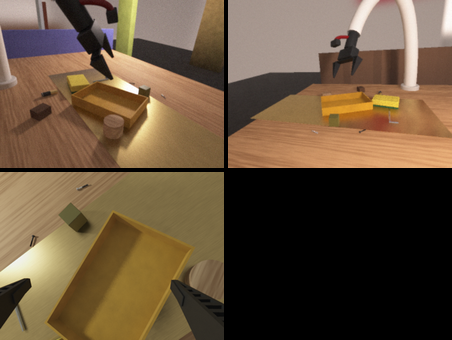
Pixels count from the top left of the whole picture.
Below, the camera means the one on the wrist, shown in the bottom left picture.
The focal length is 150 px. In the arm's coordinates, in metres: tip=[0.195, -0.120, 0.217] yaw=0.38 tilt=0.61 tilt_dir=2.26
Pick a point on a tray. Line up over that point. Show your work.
Tray: at (119, 283)
Going straight down, the gripper lands at: (123, 286)
Error right in the image ~ -0.006 m
Error up in the image ~ 0.006 m
Image right, in the arm's axes = (cos(yaw), sin(yaw)) = (cos(0.38), sin(0.38)) = (0.929, 0.371)
Image up, in the arm's axes = (-sin(yaw), cos(yaw)) = (-0.371, 0.929)
Move = error right * image right + error up * image up = -0.006 * (0.929, 0.371) + 0.006 * (-0.371, 0.929) = (-0.008, 0.003) m
New position = tip + move = (0.195, -0.120) + (-0.008, 0.003) = (0.187, -0.117) m
Distance to move = sqrt((-0.008)**2 + 0.003**2) = 0.009 m
Lined up before the move (within 0.02 m)? 0.009 < 0.02, so yes
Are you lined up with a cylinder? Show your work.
Cylinder: at (207, 278)
Going straight down, the gripper lands at: (123, 286)
Error right in the image ~ 0.105 m
Error up in the image ~ 0.011 m
Image right, in the arm's axes = (cos(yaw), sin(yaw)) = (cos(0.38), sin(0.38)) = (0.929, 0.371)
Image up, in the arm's axes = (-sin(yaw), cos(yaw)) = (-0.371, 0.929)
Move = error right * image right + error up * image up = 0.105 * (0.929, 0.371) + 0.011 * (-0.371, 0.929) = (0.093, 0.049) m
New position = tip + move = (0.195, -0.120) + (0.093, 0.049) = (0.288, -0.071) m
Distance to move = sqrt(0.093**2 + 0.049**2) = 0.105 m
Lined up (within 0.02 m)? 0.105 >= 0.02, so no
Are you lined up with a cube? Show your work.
Cube: at (73, 217)
Going straight down, the gripper lands at: (123, 286)
Error right in the image ~ -0.078 m
Error up in the image ~ 0.110 m
Image right, in the arm's axes = (cos(yaw), sin(yaw)) = (cos(0.38), sin(0.38)) = (0.929, 0.371)
Image up, in the arm's axes = (-sin(yaw), cos(yaw)) = (-0.371, 0.929)
Move = error right * image right + error up * image up = -0.078 * (0.929, 0.371) + 0.110 * (-0.371, 0.929) = (-0.113, 0.073) m
New position = tip + move = (0.195, -0.120) + (-0.113, 0.073) = (0.082, -0.047) m
Distance to move = sqrt((-0.113)**2 + 0.073**2) = 0.135 m
Lined up (within 0.02 m)? 0.135 >= 0.02, so no
